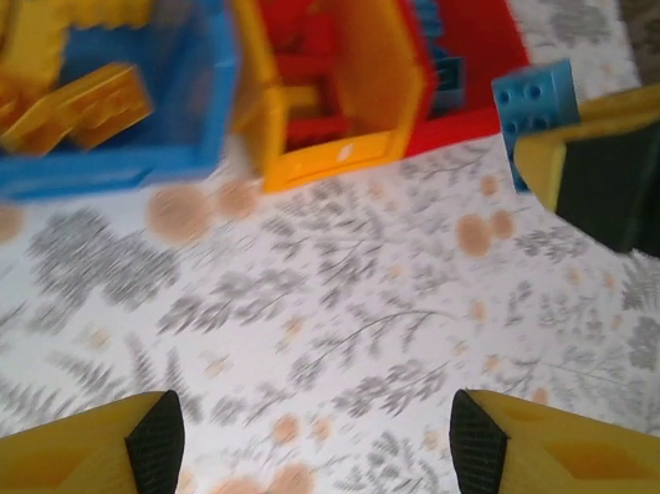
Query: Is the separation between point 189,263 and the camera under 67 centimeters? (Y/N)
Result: Y.
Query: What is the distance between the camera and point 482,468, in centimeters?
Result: Around 8.0 centimeters.
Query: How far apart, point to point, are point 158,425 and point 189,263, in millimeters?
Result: Around 244 millimeters.
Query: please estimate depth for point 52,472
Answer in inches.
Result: Around 2.8 inches.
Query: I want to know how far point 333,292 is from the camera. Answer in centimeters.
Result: Around 36.5 centimeters.
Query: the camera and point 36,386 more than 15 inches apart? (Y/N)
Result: N.
